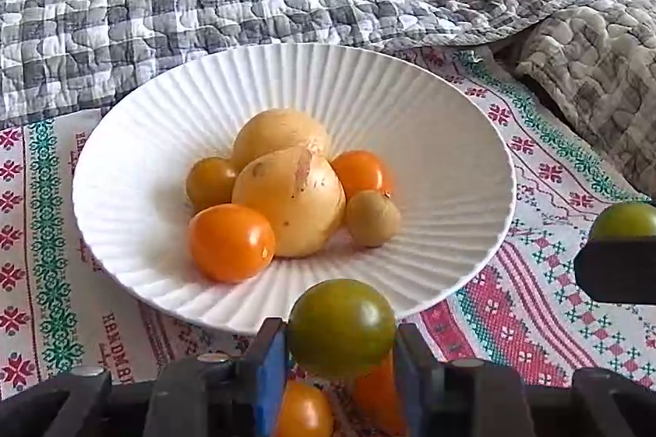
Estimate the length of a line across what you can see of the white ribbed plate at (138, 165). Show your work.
Physical span ~ 20.9 cm
Edge pixels: (73, 208), (512, 163)
Span in the image = sqrt((512 - 73)**2 + (208 - 163)**2) = 441 px
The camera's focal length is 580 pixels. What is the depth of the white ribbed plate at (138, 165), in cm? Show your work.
Distance from the camera = focal length * physical span / span in the image = 580 * 20.9 / 441 = 27.5 cm
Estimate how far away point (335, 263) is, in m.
0.260
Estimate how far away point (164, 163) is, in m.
0.295
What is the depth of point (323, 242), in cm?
26.1
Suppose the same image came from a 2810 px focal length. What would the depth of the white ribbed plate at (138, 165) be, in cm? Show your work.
Distance from the camera = focal length * physical span / span in the image = 2810 * 20.9 / 441 = 133.2 cm
